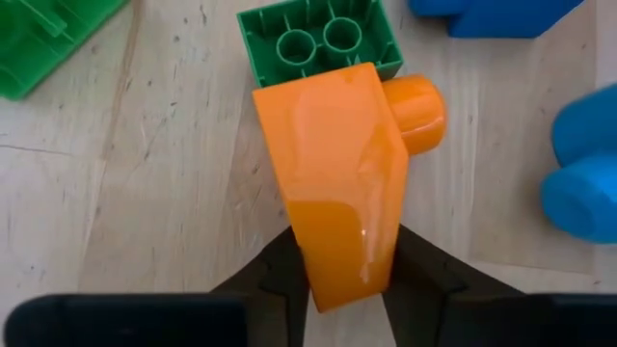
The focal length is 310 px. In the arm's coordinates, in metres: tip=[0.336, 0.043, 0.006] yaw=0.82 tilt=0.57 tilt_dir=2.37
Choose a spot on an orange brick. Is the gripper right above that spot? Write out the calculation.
Orange brick: pixel (342, 183)
Spot straight below the gripper: (340, 228)
Gap right in the picture ≈ -0.002 m
Gap up in the picture ≈ 0.010 m
Picture right, in the arm's axes = (cos(yaw), sin(yaw)) = (cos(0.82), sin(0.82)) = (0.682, 0.731)
Picture up, in the arm's axes = (-sin(yaw), cos(yaw)) = (-0.731, 0.682)
Move = gap right × picture right + gap up × picture up = -0.002 × (0.682, 0.731) + 0.010 × (-0.731, 0.682) = (-0.009, 0.005) m
Goal = tip + move = (0.336, 0.043) + (-0.009, 0.005) = (0.327, 0.048) m
Length of the move = √((-0.009)² + 0.005²) = 0.010 m
Lined up (within 0.02 m)? 0.010 < 0.02, so yes
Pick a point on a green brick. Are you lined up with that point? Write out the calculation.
Green brick: pixel (319, 39)
Spot straight below the gripper: (340, 228)
Gap right in the picture ≈ -0.008 m
Gap up in the picture ≈ 0.063 m
Picture right, in the arm's axes = (cos(yaw), sin(yaw)) = (cos(0.82), sin(0.82)) = (0.682, 0.731)
Picture up, in the arm's axes = (-sin(yaw), cos(yaw)) = (-0.731, 0.682)
Move = gap right × picture right + gap up × picture up = -0.008 × (0.682, 0.731) + 0.063 × (-0.731, 0.682) = (-0.052, 0.037) m
Goal = tip + move = (0.336, 0.043) + (-0.052, 0.037) = (0.284, 0.080) m
Length of the move = √((-0.052)² + 0.037²) = 0.064 m
Lined up (within 0.02 m)? 0.064 ≥ 0.02, so no
